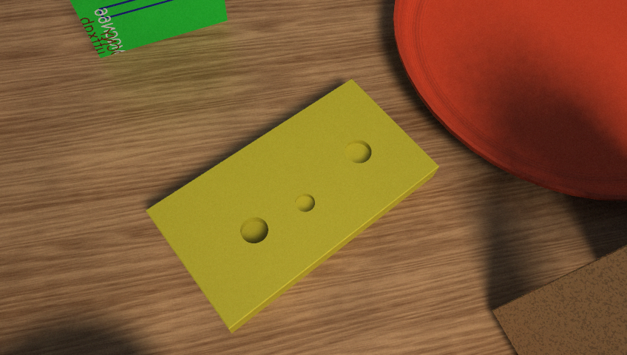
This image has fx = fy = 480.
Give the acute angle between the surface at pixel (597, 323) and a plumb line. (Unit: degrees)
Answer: 23
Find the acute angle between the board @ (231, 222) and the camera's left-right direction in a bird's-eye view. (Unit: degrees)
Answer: 39
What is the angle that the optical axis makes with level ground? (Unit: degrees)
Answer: 64
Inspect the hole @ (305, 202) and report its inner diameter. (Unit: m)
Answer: 0.01
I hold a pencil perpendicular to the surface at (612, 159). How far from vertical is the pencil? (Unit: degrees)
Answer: 0
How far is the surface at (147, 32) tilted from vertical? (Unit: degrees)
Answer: 0
